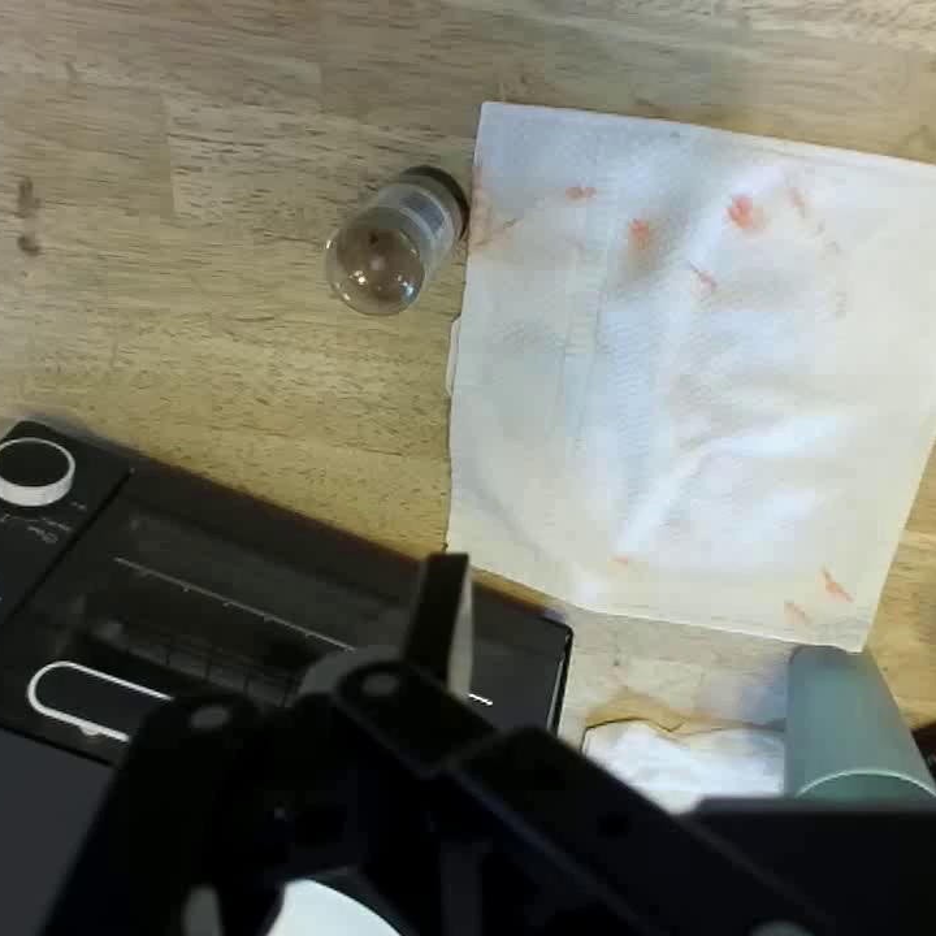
If a camera held a short fixed distance away must tile images to capture a whole object, which of the spice shaker or the white towel near (727, 290) would need fewer tiles?
The spice shaker.
If the left arm grips the spice shaker across its width and the right arm grips the white towel near (727, 290) the same way, which arm's gripper is open narrower, left arm or right arm?
Left arm.
